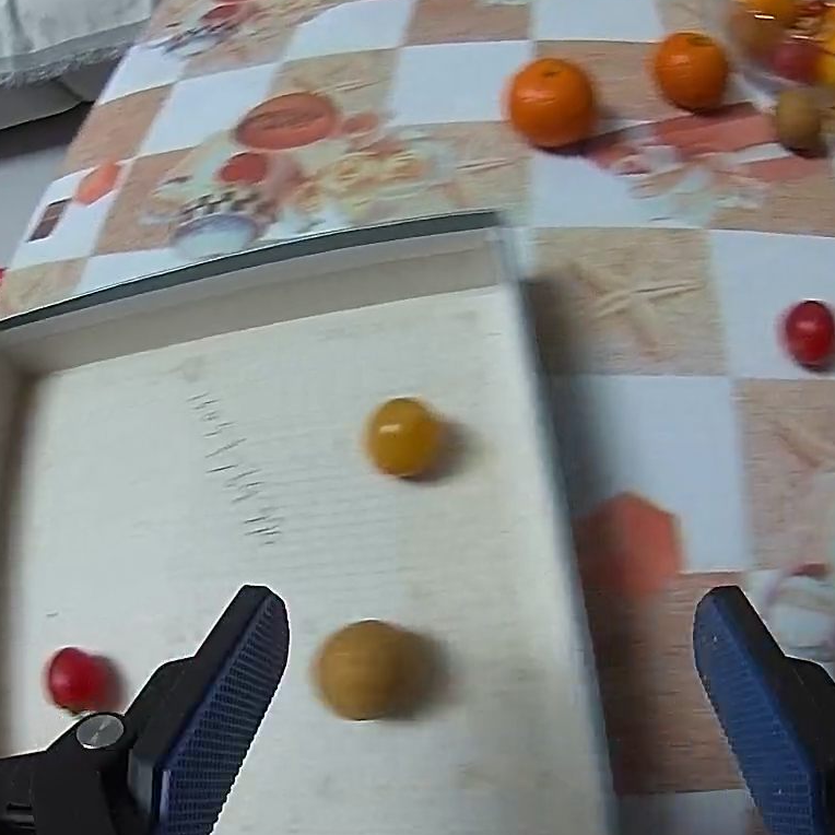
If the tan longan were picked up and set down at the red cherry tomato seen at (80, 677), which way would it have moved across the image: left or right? left
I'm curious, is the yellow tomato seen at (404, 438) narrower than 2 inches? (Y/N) Y
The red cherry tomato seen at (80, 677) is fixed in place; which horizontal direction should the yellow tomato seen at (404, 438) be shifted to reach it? left
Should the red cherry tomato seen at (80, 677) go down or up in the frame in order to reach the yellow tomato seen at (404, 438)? up
